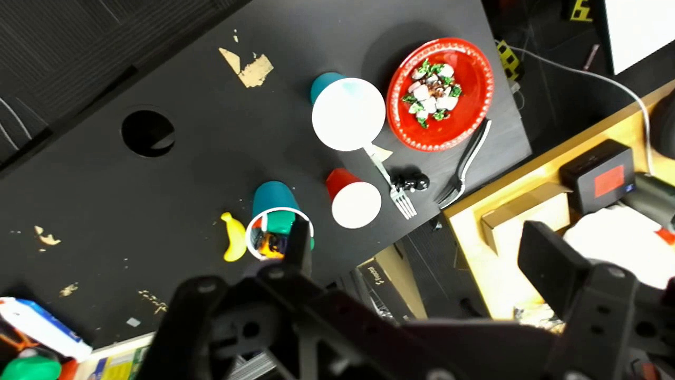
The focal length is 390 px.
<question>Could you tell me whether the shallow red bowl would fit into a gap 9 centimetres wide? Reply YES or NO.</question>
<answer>NO</answer>
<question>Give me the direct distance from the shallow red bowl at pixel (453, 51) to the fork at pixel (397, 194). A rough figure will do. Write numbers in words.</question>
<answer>twenty-seven centimetres</answer>
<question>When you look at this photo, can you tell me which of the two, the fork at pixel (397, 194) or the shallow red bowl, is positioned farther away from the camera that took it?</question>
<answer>the fork</answer>
